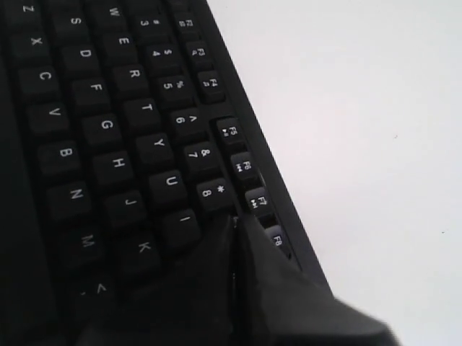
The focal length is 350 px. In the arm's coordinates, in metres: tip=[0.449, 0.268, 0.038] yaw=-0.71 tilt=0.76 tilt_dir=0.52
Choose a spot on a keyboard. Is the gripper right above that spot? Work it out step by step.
Keyboard: pixel (132, 138)
Where the gripper would land: (208, 264)
Offset right in the picture ≈ -0.036 m
Offset up in the picture ≈ 0.054 m
Picture right, in the arm's axes = (cos(yaw), sin(yaw)) = (cos(-0.71), sin(-0.71)) = (0.758, -0.652)
Picture up, in the arm's axes = (-sin(yaw), cos(yaw)) = (0.652, 0.758)
Move = offset right × picture right + offset up × picture up = -0.036 × (0.758, -0.652) + 0.054 × (0.652, 0.758) = (0.008, 0.064) m
Target = tip + move = (0.449, 0.268) + (0.008, 0.064) = (0.457, 0.332) m
Length of the move = √(0.008² + 0.064²) = 0.064 m
Lined up (within 0.02 m)? 0.064 ≥ 0.02, so no
